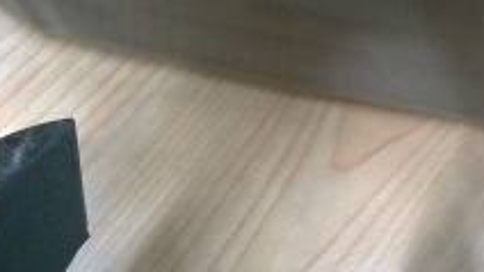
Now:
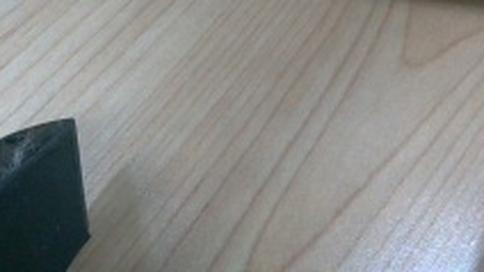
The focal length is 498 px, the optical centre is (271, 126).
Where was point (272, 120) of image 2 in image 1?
[211, 221]
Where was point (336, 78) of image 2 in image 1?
[271, 181]
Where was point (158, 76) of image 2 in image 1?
[108, 176]
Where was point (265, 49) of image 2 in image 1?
[209, 151]
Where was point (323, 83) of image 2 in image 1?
[259, 186]
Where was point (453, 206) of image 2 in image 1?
out of view
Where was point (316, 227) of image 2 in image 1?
out of view
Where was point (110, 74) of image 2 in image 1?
hidden
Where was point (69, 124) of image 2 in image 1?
on the gripper
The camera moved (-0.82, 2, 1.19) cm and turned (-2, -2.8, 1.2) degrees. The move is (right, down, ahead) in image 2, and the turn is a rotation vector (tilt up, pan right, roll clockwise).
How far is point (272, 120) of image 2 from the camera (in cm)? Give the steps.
Match in image 1: (211, 221)
Lens distortion: small
With the camera's turn undone = (211, 221) rotated by (2, 2.8, -1.2) degrees = (238, 204)
Disparity in y = 204 − 120 = 84 px
Pixels from centre = 204 − 126 = 78 px
Depth = (focal length × move down − pixels from centre × move ahead) ÷ disparity = (498 × 2 − 78 × 1.19) ÷ 84 = (996 − 92.82) ÷ 84 = 903.18 ÷ 84 = 10.8 cm
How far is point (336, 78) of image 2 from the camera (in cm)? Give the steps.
Match in image 1: (271, 181)
Lens distortion: small
With the camera's turn undone = (271, 181) rotated by (2, 2.8, -1.2) degrees = (296, 163)
Disparity in y = 163 − 78 = 85 px
Pixels from centre = 163 − 126 = 37 px
Depth = (focal length × move down − pixels from centre × move ahead) ÷ disparity = (498 × 2 − 37 × 1.19) ÷ 85 = (996 − 44.03) ÷ 85 = 951.97 ÷ 85 = 11.2 cm
